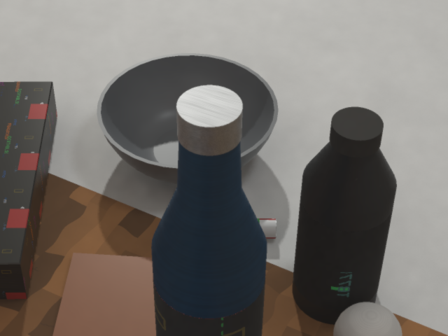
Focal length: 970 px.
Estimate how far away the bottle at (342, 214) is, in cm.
58.6
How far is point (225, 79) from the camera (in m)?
0.78
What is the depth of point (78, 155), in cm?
75.5
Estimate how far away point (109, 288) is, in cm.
64.9
